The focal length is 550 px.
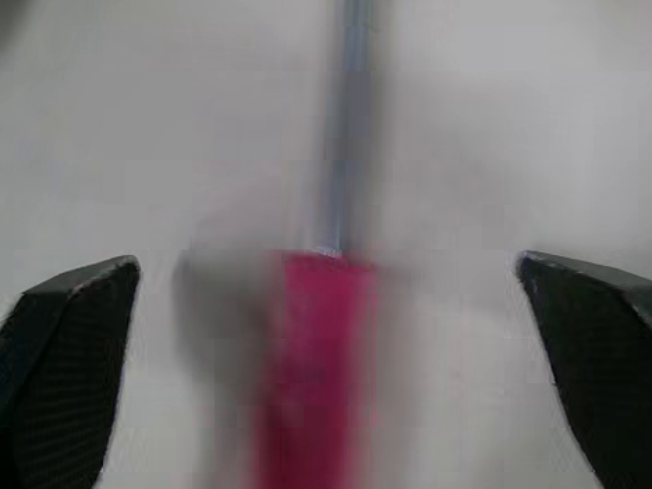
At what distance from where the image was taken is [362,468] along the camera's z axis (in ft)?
0.32

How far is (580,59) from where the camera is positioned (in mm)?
103

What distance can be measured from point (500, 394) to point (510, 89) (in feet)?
0.18

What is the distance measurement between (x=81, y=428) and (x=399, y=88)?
0.08 m

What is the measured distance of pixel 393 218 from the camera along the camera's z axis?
4.04 inches

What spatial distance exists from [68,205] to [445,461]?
85mm

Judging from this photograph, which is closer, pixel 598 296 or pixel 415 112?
pixel 598 296

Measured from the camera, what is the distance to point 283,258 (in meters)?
0.10

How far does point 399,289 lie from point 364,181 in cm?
2.1

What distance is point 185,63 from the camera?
4.16 inches

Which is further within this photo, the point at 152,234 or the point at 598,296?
the point at 152,234

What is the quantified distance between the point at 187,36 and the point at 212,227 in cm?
3.9

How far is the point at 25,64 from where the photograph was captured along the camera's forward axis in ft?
0.34

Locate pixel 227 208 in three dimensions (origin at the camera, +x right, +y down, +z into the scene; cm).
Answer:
(-1.9, -0.7, 10.3)

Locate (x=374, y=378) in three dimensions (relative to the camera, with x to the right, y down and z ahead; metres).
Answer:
(0.008, 0.024, 0.099)

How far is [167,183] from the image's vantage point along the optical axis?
10.5cm

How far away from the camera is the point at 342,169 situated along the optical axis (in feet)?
0.34

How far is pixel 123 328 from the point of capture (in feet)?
0.29

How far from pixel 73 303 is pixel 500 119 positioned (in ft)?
0.26

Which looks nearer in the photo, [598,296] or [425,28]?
[598,296]

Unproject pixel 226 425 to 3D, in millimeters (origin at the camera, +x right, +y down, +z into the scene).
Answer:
(-18, 33, 99)
